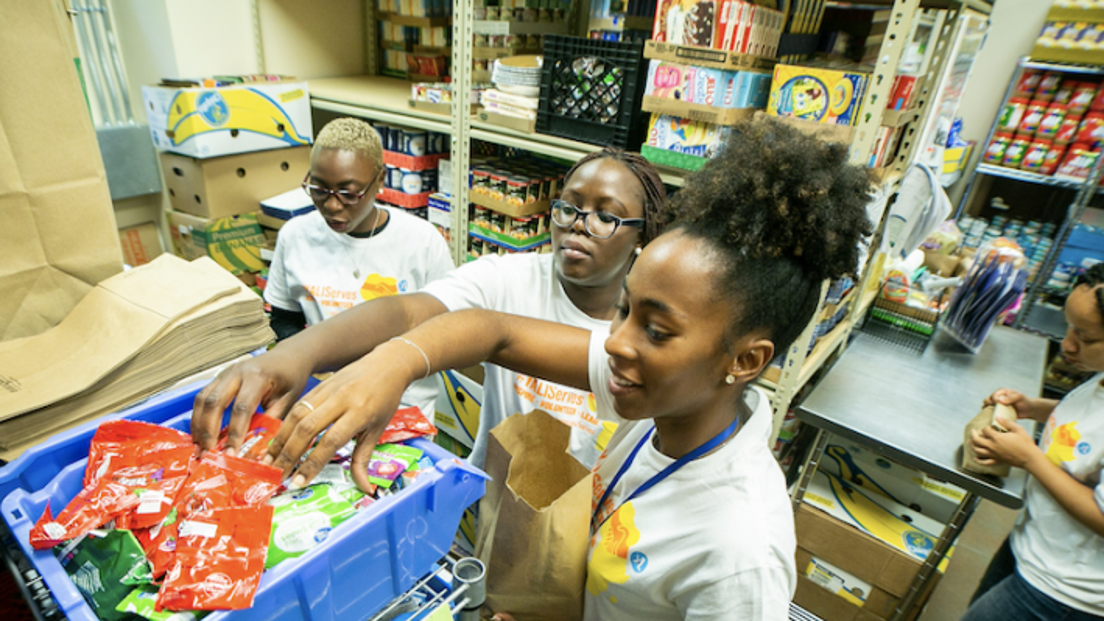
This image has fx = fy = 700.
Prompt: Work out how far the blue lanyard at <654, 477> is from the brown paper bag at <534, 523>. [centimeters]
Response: approx 17.3 cm

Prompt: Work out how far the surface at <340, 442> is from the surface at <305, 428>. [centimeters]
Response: approx 4.0 cm

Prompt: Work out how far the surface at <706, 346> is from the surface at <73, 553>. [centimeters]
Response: approx 71.4 cm

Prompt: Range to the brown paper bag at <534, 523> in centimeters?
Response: Looks like 88.0 cm.

